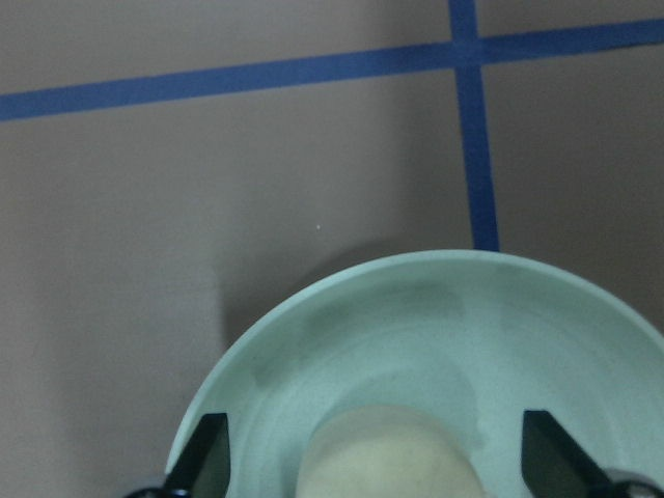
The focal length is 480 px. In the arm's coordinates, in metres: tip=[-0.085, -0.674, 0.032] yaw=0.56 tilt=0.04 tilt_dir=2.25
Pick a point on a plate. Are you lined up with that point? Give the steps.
Plate: pixel (471, 337)
Spot straight below the gripper: (367, 394)
Error right in the picture ≈ 0.040 m
Error up in the picture ≈ 0.022 m
Picture right, in the arm's axes = (cos(yaw), sin(yaw)) = (cos(0.56), sin(0.56)) = (0.847, 0.531)
Picture up, in the arm's axes = (-sin(yaw), cos(yaw)) = (-0.531, 0.847)
Move = error right × picture right + error up × picture up = 0.040 × (0.847, 0.531) + 0.022 × (-0.531, 0.847) = (0.022, 0.040) m
Target = tip + move = (-0.085, -0.674) + (0.022, 0.040) = (-0.063, -0.634) m
Distance to move = √(0.022² + 0.040²) = 0.046 m
Lined up (within 0.02 m)? 0.046 ≥ 0.02, so no
